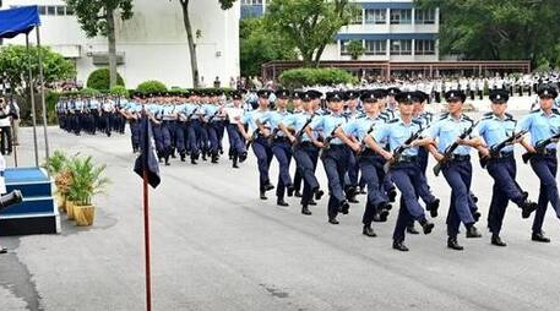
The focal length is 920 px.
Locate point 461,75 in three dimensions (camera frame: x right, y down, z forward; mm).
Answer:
(12132, -5368, 61292)

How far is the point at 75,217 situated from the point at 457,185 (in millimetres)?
6003

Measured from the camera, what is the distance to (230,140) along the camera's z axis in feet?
76.8

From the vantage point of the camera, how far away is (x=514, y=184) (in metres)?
11.5

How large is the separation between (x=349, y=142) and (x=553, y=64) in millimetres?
56230

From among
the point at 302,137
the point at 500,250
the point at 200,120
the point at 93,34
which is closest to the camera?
the point at 500,250

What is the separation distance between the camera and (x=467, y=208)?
11412 mm

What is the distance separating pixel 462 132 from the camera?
1162 cm

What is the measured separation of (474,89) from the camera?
173 ft

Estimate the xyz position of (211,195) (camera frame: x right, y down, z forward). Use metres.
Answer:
(-1.29, 0.75, 17.41)

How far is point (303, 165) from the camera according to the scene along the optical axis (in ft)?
48.3

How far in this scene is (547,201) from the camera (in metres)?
11.8

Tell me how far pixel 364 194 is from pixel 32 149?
17.2 meters

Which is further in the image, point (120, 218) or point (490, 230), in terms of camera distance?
point (120, 218)

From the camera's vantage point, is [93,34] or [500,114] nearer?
[500,114]

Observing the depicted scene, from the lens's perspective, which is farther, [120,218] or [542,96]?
[120,218]

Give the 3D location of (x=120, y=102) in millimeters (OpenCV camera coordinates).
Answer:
(-6156, -2062, 35757)

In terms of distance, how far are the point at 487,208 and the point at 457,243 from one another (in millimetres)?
3682

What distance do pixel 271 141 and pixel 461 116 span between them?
4908mm

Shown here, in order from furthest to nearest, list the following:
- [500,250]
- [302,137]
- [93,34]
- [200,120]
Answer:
[93,34] → [200,120] → [302,137] → [500,250]

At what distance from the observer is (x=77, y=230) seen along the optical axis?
13.7 metres

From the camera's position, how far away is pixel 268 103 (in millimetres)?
16980

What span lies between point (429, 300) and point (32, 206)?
6954 mm
